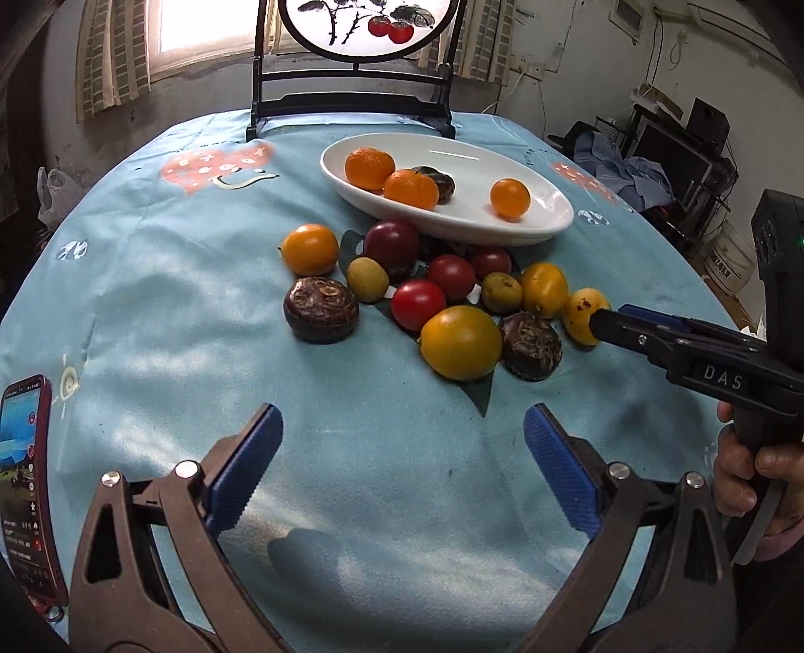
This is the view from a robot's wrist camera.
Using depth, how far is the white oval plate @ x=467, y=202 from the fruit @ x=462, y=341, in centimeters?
19.2 cm

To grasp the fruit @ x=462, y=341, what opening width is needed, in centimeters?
3.9 cm

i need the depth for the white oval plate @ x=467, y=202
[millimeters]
286 mm

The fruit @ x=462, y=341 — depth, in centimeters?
14.5 cm

